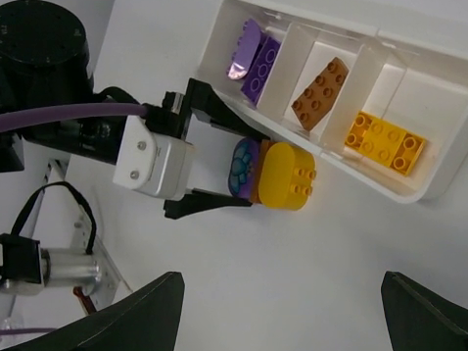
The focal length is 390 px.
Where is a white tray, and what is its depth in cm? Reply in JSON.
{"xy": [429, 88], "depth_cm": 30.1}
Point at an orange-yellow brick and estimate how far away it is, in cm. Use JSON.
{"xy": [374, 137], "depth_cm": 30.9}
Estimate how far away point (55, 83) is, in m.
0.26
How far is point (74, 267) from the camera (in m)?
0.63
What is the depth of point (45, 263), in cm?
60.0
